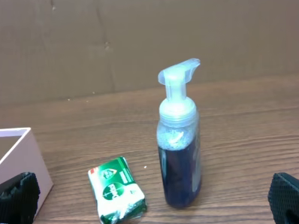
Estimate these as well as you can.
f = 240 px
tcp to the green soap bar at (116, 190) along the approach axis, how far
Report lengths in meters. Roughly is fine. 0.16 m
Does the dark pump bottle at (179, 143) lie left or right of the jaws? right
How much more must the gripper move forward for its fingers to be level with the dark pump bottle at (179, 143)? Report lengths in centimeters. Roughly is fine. 15 cm
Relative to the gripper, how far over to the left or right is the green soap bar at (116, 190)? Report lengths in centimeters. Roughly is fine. left by 4 cm
